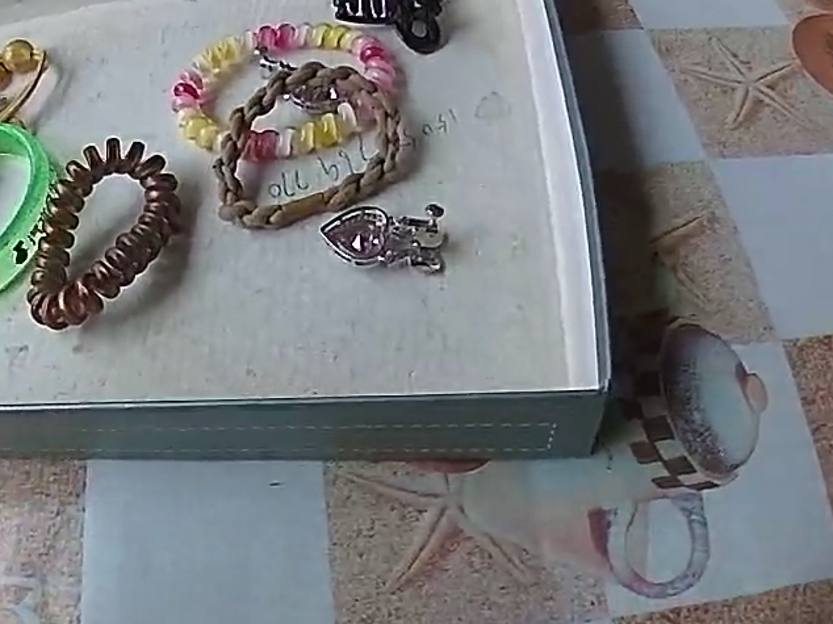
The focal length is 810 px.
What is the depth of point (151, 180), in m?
0.23
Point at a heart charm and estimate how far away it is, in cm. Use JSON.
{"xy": [373, 238], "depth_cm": 21.7}
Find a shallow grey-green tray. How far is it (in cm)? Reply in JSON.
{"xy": [135, 426], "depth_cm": 18.6}
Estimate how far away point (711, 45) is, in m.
0.25
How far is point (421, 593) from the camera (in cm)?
18.4
